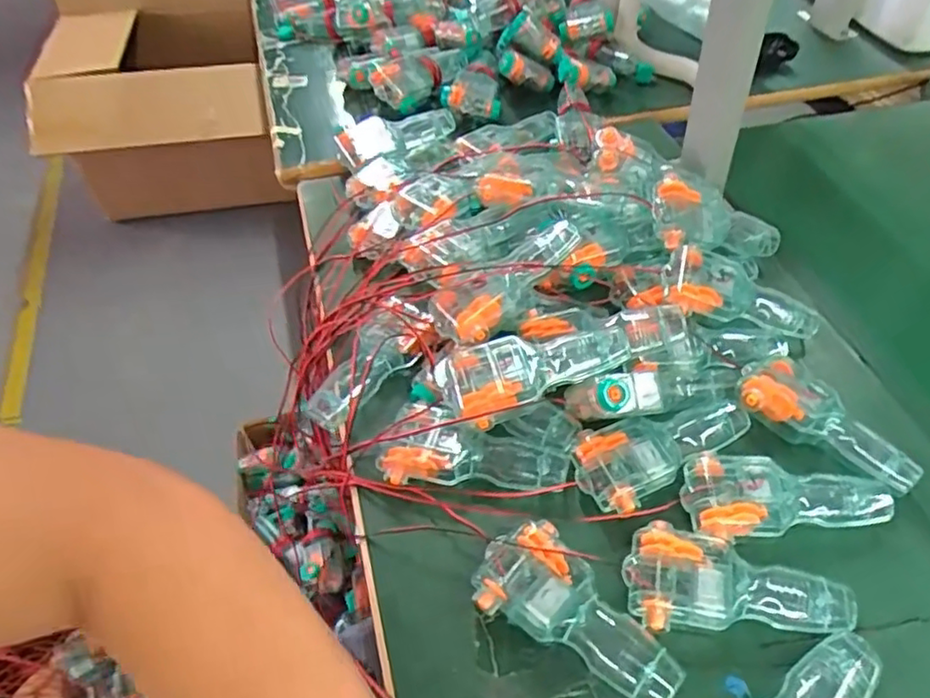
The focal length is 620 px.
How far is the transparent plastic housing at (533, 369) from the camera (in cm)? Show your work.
Edges: (443, 403), (617, 324)
Real span: about 13.2 cm
Apparent span = sqrt((617 - 443)^2 + (403 - 324)^2) = 191 px
Distance = focal length * real span / apparent span = 620 * 13.2 / 191 = 42.8 cm
